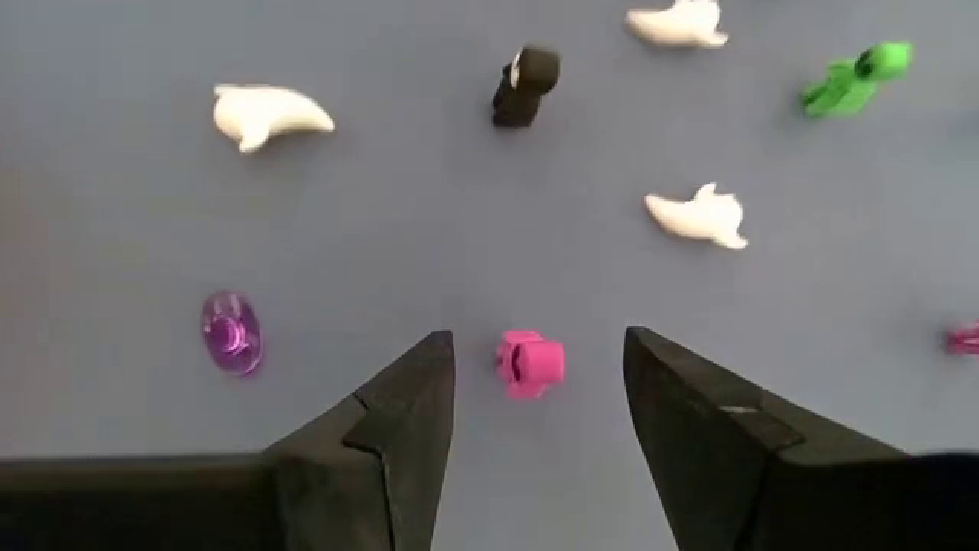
Q1. If the green skeleton were nudged slightly to the left from the camera's view, would the green skeleton and the white ghost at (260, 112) end up further apart or closer together?
A1. Closer together

Q2. Scanning the photo from the right edge inward, does the white ghost show up earlier than the green skeleton?
A2. No

